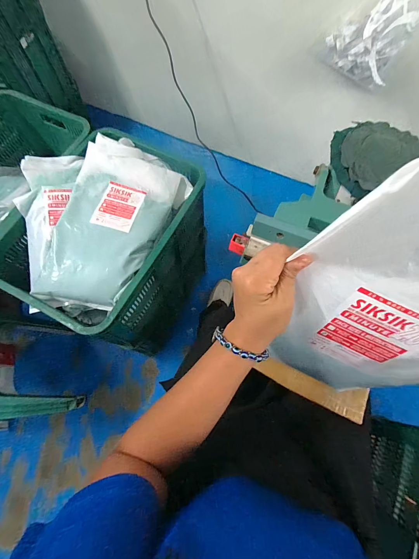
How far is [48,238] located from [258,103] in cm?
99.1

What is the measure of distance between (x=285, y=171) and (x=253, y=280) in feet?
4.01

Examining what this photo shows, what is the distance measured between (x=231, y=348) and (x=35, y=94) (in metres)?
1.31

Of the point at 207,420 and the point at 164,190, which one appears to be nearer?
the point at 207,420

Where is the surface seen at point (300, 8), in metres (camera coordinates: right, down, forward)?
(0.275, -0.819, 0.783)

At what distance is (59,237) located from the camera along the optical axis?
58.8 cm

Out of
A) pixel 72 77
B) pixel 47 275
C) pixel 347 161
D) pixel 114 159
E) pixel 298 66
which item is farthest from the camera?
pixel 72 77

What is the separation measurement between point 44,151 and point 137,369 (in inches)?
35.33

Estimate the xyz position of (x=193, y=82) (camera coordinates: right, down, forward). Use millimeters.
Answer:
(-64, -806, 1063)

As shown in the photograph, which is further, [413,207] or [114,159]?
[114,159]

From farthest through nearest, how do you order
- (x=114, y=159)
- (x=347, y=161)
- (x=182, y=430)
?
(x=114, y=159)
(x=347, y=161)
(x=182, y=430)

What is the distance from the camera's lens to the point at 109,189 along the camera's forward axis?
25.24 inches

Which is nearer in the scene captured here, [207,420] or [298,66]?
[207,420]

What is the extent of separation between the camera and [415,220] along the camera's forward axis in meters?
0.17

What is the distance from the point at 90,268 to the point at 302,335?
0.46 m

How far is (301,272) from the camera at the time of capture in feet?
0.86

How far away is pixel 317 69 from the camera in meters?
0.88

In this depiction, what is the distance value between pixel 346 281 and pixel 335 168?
0.31m

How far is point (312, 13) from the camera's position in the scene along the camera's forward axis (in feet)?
2.55

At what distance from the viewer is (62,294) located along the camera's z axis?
0.57 meters

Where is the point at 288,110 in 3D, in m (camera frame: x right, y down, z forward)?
(0.323, -0.690, 1.060)

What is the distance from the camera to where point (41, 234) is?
2.032 ft

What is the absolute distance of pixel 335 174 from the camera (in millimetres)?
468
